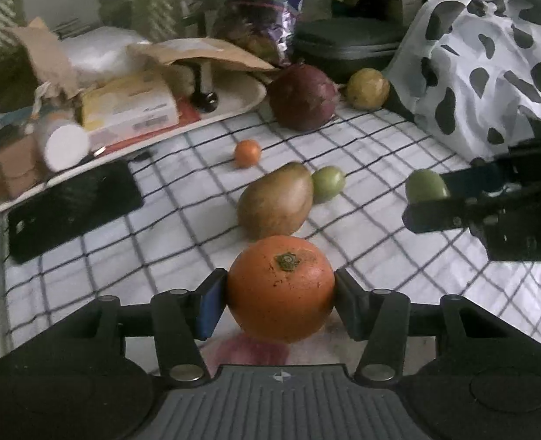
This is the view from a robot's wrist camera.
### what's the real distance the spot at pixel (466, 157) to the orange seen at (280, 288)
33.6 centimeters

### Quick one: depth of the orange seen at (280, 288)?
13.0 centimeters

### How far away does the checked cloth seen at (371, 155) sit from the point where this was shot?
34.1 centimeters

